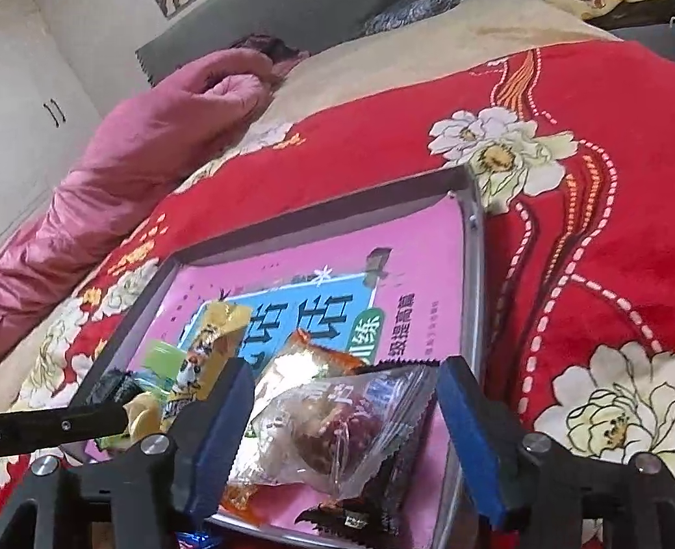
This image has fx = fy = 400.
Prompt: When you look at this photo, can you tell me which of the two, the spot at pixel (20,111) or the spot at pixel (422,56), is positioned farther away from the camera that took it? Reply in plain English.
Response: In terms of distance to the camera, between the spot at pixel (20,111) and the spot at pixel (422,56) the larger belongs to the spot at pixel (20,111).

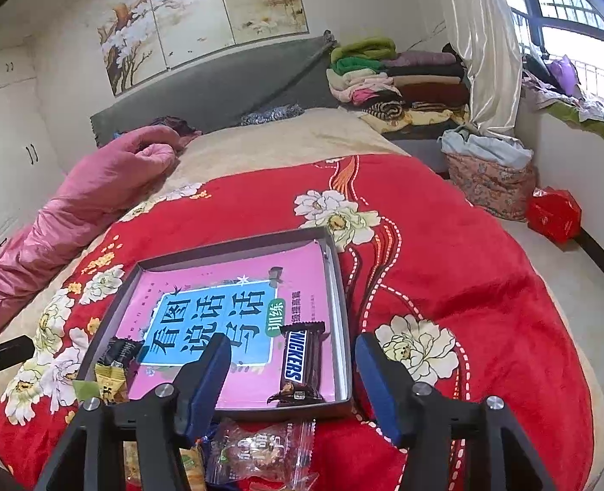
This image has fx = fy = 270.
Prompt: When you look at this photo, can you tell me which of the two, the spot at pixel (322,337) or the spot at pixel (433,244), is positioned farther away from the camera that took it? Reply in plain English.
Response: In terms of distance to the camera, between the spot at pixel (322,337) and the spot at pixel (433,244) the larger belongs to the spot at pixel (433,244).

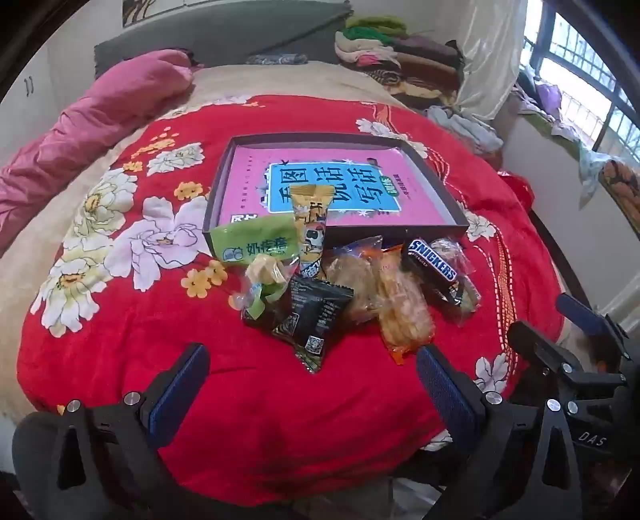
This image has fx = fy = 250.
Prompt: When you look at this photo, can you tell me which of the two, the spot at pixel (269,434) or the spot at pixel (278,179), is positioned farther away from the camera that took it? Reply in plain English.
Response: In terms of distance to the camera, between the spot at pixel (269,434) and the spot at pixel (278,179) the larger belongs to the spot at pixel (278,179).

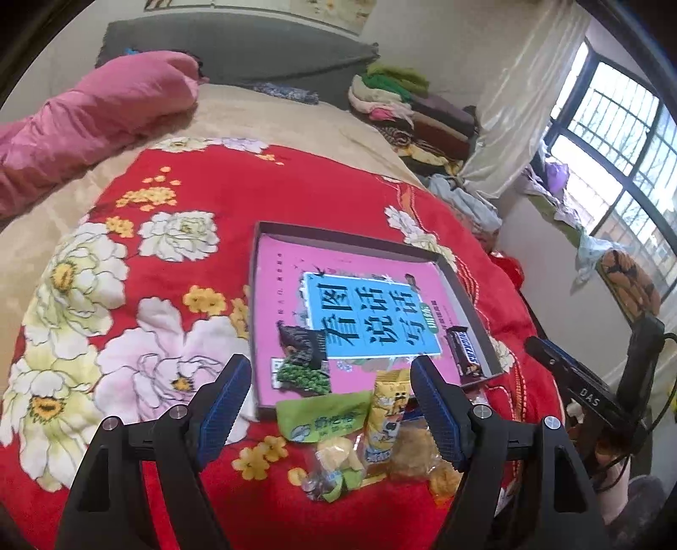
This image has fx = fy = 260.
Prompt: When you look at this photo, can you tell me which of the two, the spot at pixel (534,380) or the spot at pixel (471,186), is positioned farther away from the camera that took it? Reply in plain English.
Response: In terms of distance to the camera, between the spot at pixel (534,380) and the spot at pixel (471,186) the larger belongs to the spot at pixel (471,186).

